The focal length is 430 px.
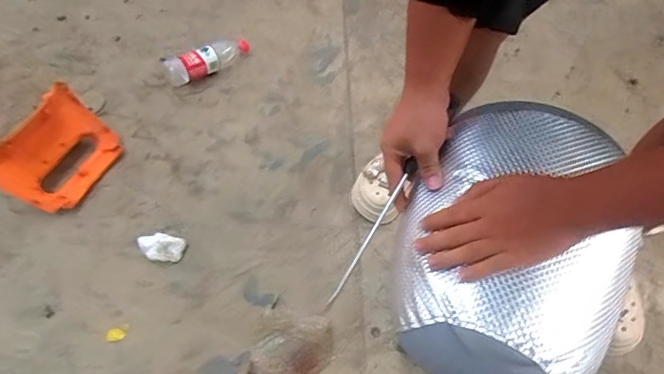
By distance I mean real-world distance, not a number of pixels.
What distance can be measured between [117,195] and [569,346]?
2.897 ft

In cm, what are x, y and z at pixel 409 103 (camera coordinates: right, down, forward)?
(8.9, -9.5, 49.4)

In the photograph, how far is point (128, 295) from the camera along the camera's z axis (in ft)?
2.70

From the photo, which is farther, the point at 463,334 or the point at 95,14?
the point at 95,14

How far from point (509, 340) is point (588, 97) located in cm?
94.5

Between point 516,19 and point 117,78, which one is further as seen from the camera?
point 117,78

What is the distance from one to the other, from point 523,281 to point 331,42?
0.94 metres

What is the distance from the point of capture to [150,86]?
1.11m

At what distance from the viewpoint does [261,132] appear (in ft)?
3.40

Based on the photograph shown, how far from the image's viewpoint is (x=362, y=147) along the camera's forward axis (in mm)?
1011

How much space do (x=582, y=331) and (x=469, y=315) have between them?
4.88 inches

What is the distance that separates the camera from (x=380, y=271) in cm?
84.8

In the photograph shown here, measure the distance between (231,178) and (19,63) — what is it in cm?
65.0

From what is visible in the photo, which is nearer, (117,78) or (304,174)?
(304,174)

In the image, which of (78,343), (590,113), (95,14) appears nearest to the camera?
(78,343)

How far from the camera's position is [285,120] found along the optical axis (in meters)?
1.06

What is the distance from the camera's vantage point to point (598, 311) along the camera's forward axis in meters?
0.45

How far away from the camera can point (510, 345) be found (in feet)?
1.34

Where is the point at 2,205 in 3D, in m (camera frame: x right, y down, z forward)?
(-0.680, 0.040, 0.904)

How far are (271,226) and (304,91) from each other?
15.46 inches

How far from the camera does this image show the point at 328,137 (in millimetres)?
1042

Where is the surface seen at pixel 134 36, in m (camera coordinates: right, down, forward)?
(-0.533, -0.403, 1.194)

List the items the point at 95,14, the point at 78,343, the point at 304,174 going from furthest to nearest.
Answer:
the point at 95,14 > the point at 304,174 > the point at 78,343
